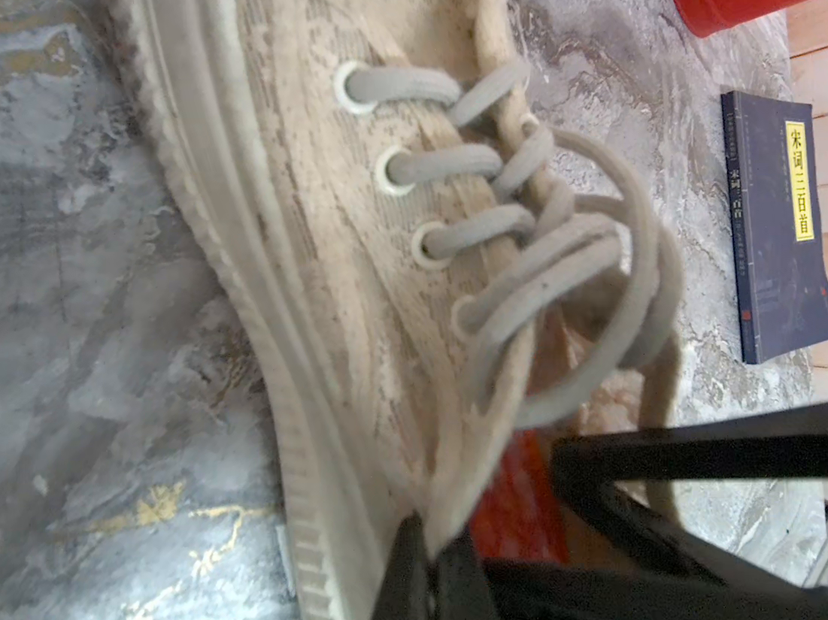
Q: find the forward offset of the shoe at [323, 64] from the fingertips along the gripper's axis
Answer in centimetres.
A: 4.5 centimetres
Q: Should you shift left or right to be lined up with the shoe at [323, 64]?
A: left
